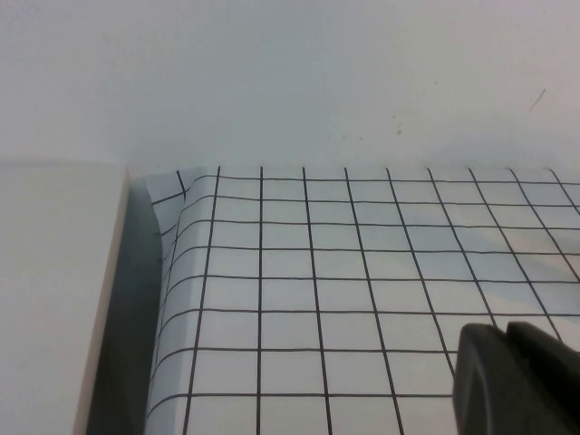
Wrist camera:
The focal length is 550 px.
**Question:** The pale block at (54, 290) — depth?
a: 49 cm
b: 83 cm
**Answer:** a: 49 cm

**Question:** Identify whichever of the surface at (21, 28) and the surface at (214, 377) lies farther from the camera.
a: the surface at (21, 28)
b: the surface at (214, 377)
**Answer:** a: the surface at (21, 28)

**Question:** Do you think the surface at (521, 264) or the surface at (147, 409) is closer to the camera?
a: the surface at (147, 409)
b: the surface at (521, 264)
**Answer:** a: the surface at (147, 409)

**Question:** Checking: how far is the surface at (83, 29) from my camera right now?
a: 38 cm
b: 82 cm
c: 56 cm
**Answer:** c: 56 cm

**Question:** I'm checking: the surface at (151, 81) further than 30 cm from the camera?
a: Yes
b: No
**Answer:** a: Yes

**Question:** How far is the surface at (547, 250) from me, looking through this camera?
a: 211 cm
b: 109 cm
c: 410 cm
d: 56 cm
**Answer:** d: 56 cm

